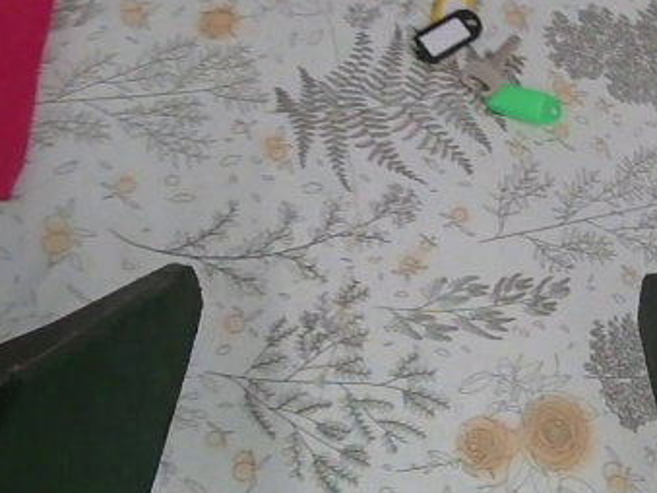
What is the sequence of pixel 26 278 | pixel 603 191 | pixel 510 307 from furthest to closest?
pixel 603 191, pixel 510 307, pixel 26 278

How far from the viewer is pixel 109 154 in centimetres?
39.8

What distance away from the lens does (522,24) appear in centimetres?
45.6

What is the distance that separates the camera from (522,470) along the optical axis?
0.38 metres

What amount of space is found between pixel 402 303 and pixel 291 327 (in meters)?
0.06

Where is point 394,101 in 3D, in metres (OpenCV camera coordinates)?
(0.038, -0.083, 0.429)

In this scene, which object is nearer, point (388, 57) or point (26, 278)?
point (26, 278)

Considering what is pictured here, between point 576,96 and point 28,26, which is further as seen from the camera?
point 576,96

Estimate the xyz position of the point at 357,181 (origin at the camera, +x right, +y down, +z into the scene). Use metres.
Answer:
(0.017, -0.036, 0.413)

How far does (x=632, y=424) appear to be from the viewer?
15.68 inches

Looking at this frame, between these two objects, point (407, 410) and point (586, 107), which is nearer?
point (407, 410)

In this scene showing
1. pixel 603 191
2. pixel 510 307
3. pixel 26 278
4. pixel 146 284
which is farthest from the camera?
pixel 603 191

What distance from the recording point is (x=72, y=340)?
0.11 metres

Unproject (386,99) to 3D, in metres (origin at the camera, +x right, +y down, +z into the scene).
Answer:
(0.034, -0.084, 0.428)

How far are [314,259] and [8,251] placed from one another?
0.473 feet

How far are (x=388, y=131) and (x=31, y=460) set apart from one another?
346mm

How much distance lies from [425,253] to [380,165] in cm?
5.5

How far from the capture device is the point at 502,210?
42.0 centimetres

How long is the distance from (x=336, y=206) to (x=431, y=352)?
92mm

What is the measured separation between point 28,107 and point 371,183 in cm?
17.6

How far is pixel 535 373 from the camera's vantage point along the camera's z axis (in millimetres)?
398

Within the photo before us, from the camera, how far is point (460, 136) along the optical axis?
1.408 feet

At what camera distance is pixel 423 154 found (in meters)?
0.42
